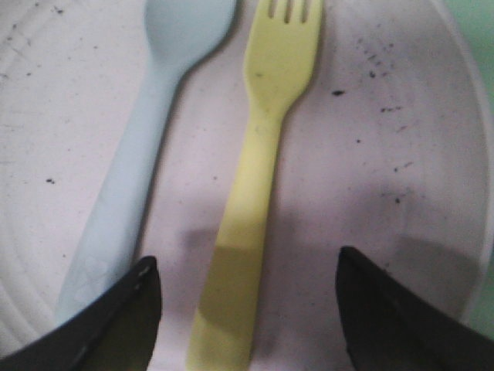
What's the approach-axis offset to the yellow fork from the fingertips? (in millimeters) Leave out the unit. 46
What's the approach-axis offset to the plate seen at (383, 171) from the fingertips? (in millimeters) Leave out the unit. 36
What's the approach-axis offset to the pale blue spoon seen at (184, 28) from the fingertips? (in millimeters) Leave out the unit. 48
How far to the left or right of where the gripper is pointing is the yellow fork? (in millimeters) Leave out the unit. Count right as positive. +10
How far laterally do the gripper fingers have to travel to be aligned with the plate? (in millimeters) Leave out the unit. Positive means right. +48
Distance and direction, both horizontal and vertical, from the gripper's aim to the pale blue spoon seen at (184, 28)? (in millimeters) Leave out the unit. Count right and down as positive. -25, -72
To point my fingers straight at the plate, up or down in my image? up
